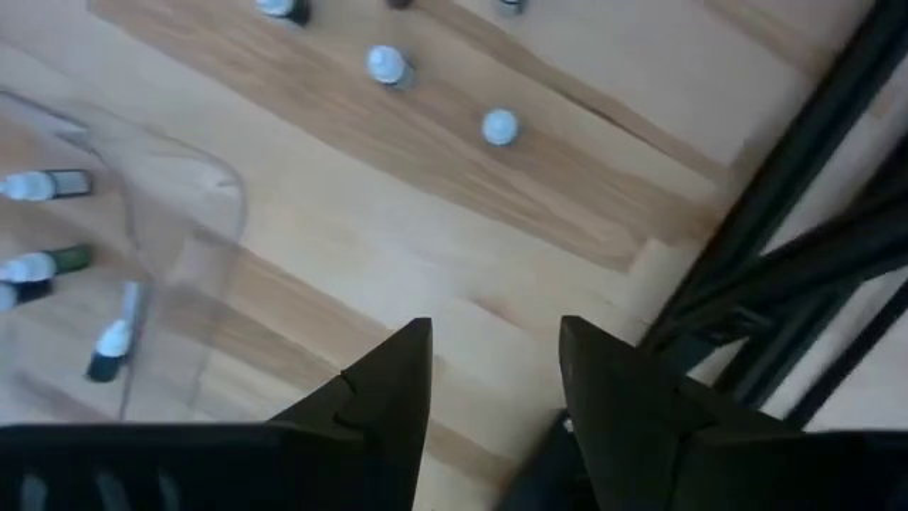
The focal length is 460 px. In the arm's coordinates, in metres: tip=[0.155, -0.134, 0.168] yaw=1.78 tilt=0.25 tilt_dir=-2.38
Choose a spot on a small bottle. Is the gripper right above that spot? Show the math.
Small bottle: at (389, 68)
Going straight down, the gripper lands at: (515, 252)
Gap right in the picture ≈ -0.064 m
Gap up in the picture ≈ 0.099 m
Picture right, in the arm's axes = (cos(yaw), sin(yaw)) = (cos(1.78), sin(1.78)) = (-0.208, 0.978)
Picture up, in the arm's axes = (-sin(yaw), cos(yaw)) = (-0.978, -0.208)
Move = gap right × picture right + gap up × picture up = -0.064 × (-0.208, 0.978) + 0.099 × (-0.978, -0.208) = (-0.084, -0.083) m
Target = tip + move = (0.155, -0.134) + (-0.084, -0.083) = (0.071, -0.217) m
Length of the move = √((-0.084)² + (-0.083)²) = 0.118 m
Lined up (within 0.02 m)? 0.118 ≥ 0.02, so no
